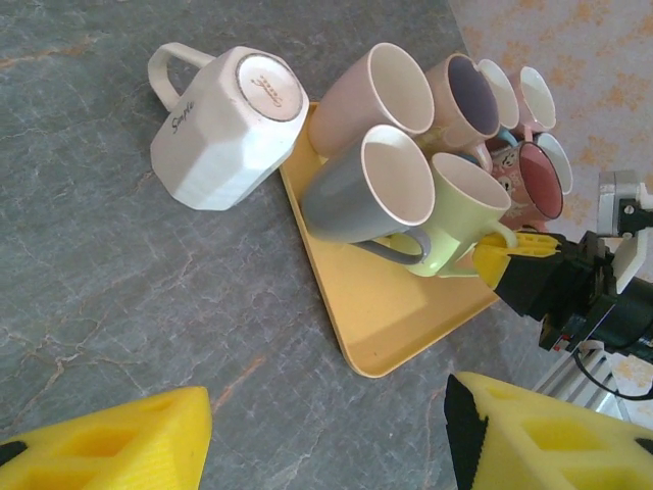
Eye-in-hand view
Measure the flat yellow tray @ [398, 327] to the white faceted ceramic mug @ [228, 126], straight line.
Close to 26.6 centimeters.
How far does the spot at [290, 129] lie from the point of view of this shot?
It's 24.5 centimeters away.
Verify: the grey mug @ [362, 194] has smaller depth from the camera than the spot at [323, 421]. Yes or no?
yes
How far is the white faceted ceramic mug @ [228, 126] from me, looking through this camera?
It's 23.3 centimeters away.
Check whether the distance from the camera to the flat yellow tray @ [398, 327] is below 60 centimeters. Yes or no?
yes
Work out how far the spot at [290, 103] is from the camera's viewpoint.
Maybe 24.9 centimeters.
